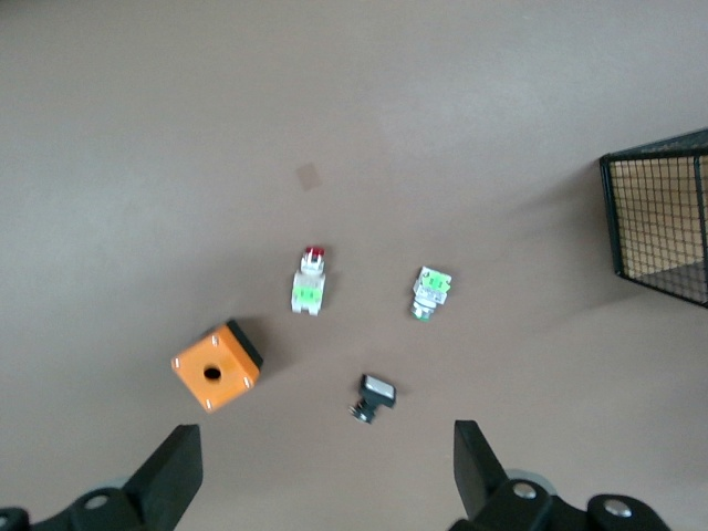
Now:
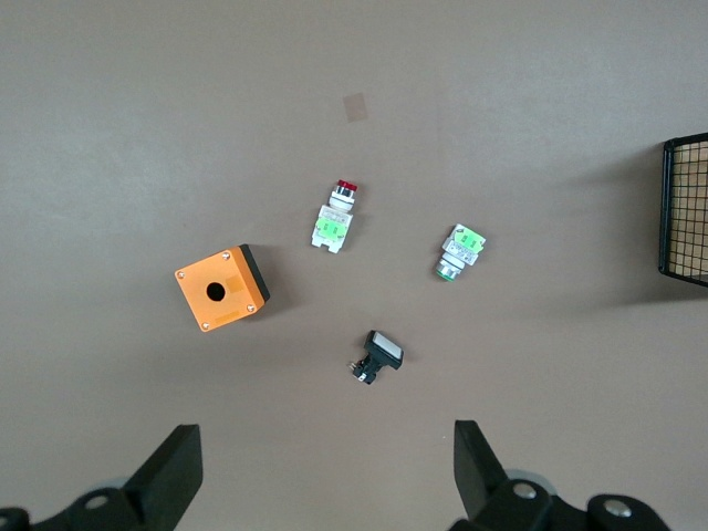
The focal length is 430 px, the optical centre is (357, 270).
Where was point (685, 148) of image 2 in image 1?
[617, 164]
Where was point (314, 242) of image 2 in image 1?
[294, 308]
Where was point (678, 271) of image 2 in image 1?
[631, 275]
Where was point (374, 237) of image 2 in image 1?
[349, 291]
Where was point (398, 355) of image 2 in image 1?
[391, 394]
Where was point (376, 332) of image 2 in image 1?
[367, 376]
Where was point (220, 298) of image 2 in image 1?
[218, 379]
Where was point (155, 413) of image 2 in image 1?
hidden
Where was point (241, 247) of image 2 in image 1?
[228, 324]
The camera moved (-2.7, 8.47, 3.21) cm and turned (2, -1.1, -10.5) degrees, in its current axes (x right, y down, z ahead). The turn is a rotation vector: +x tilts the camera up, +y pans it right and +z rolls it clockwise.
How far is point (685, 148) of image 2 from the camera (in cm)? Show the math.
Same point in image 1: (617, 164)
Lens distortion: small
With the camera's turn undone = (617, 164) rotated by (-2, 1.1, 10.5) degrees = (641, 229)
Disparity in y = 229 - 148 = 81 px
Pixels from centre = 229 - 270 = -41 px
Depth = (focal length * move down - pixels from centre * move ahead) / disparity = (430 * 8.47 - (-41) * 3.21) / 81 = (3642.1 - (-131.61)) / 81 = 3773.71 / 81 = 46.6 cm
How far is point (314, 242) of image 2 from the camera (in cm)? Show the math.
Same point in image 1: (294, 308)
Lens distortion: small
With the camera's turn undone = (294, 308) rotated by (-2, 1.1, 10.5) degrees = (295, 312)
Disparity in y = 312 - 242 = 70 px
Pixels from centre = 312 - 270 = 42 px
Depth = (focal length * move down - pixels from centre * move ahead) / disparity = (430 * 8.47 - 42 * 3.21) / 70 = (3642.1 - 134.82) / 70 = 3507.28 / 70 = 50.1 cm
